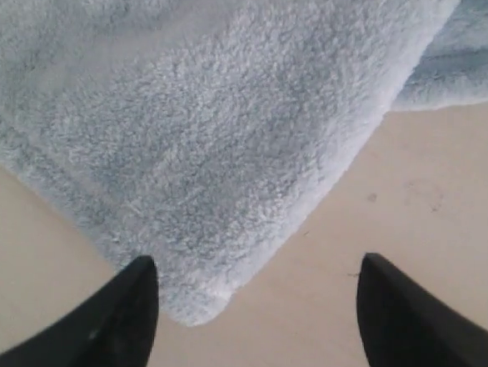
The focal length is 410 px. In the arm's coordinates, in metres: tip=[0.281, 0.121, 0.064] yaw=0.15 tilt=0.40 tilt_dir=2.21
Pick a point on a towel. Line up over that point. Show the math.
Towel: pixel (186, 123)
Going straight down, the gripper lands at: (281, 249)
Gap right in the image ≈ -0.045 m
Gap up in the image ≈ 0.055 m
Image right, in the arm's axes = (cos(yaw), sin(yaw)) = (cos(0.15), sin(0.15)) = (0.989, 0.149)
Image up, in the arm's axes = (-sin(yaw), cos(yaw)) = (-0.149, 0.989)
Move = gap right × image right + gap up × image up = -0.045 × (0.989, 0.149) + 0.055 × (-0.149, 0.989) = (-0.053, 0.048) m
Goal = tip + move = (0.281, 0.121) + (-0.053, 0.048) = (0.228, 0.169) m
Length of the move = √((-0.053)² + 0.048²) = 0.072 m
Lined up to begin with (within 0.02 m)? 0.072 ≥ 0.02, so no
